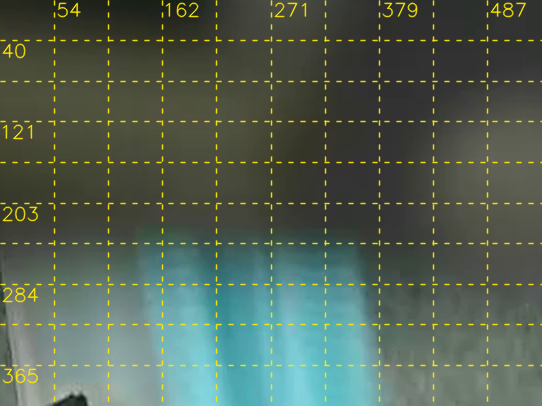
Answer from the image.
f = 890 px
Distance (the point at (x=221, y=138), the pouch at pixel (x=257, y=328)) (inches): 2
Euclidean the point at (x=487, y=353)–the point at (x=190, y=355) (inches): 3
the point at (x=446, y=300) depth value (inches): 9
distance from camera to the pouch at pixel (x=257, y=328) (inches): 8
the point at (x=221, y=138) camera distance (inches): 8
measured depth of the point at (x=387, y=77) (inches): 8
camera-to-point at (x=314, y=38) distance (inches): 8
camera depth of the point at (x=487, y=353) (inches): 9
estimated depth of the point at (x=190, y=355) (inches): 8
